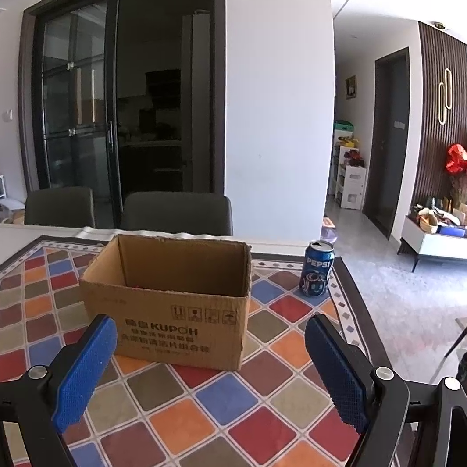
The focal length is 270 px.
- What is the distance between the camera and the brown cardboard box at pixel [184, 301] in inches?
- Roughly 12.5 in from the viewpoint.
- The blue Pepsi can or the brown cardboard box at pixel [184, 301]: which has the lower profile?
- The blue Pepsi can is less tall.
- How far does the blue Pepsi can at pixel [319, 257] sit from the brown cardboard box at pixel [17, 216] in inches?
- Approximately 81.5 in.
